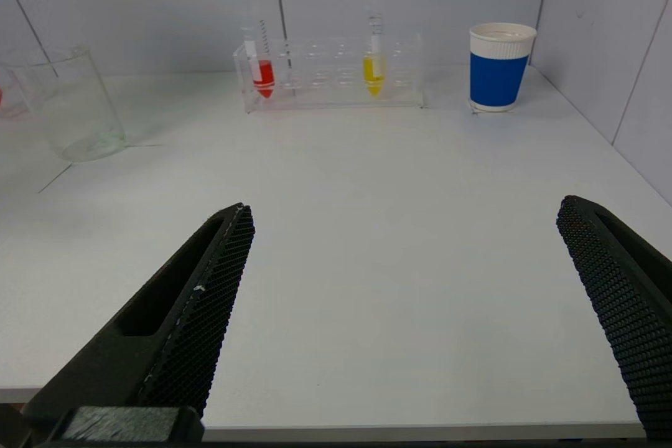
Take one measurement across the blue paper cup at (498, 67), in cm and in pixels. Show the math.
Actual size ≈ 6.3 cm
Edge pixels: (470, 67), (525, 67)
Size in the image = 525 - 470 = 55 px
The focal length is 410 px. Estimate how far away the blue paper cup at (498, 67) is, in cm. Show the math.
Distance from the camera = focal length * actual size / size in the image = 410 * 6.3 / 55 = 47.0 cm
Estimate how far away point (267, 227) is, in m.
0.342
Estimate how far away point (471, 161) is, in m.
0.421
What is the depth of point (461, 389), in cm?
22.3
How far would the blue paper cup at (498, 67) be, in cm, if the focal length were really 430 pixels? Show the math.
Distance from the camera = focal length * actual size / size in the image = 430 * 6.3 / 55 = 49.3 cm
